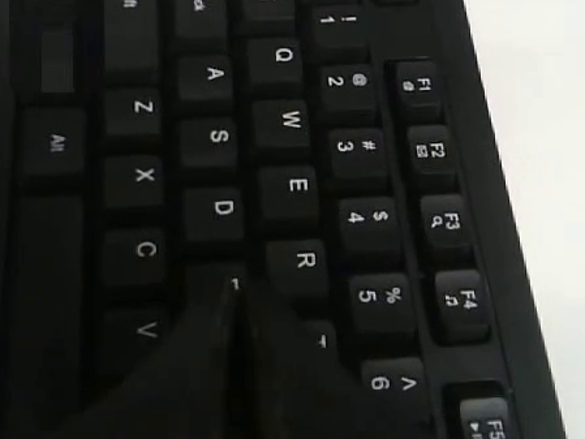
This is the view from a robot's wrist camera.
1. Q: fingertip offset to the keyboard at <76, 215> in gripper frame?
38 millimeters left, 11 millimeters up and 40 millimeters forward.
